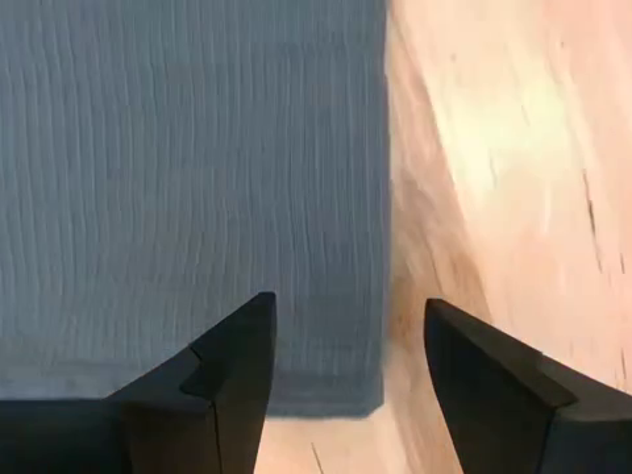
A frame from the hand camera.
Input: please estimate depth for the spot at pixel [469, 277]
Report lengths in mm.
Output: 141
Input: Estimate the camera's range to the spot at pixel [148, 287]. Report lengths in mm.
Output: 142
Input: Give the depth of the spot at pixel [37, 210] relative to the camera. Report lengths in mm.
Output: 144
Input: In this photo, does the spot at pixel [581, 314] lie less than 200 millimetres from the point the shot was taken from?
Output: Yep
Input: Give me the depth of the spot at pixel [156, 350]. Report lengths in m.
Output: 0.144
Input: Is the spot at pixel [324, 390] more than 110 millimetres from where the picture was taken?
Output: Yep
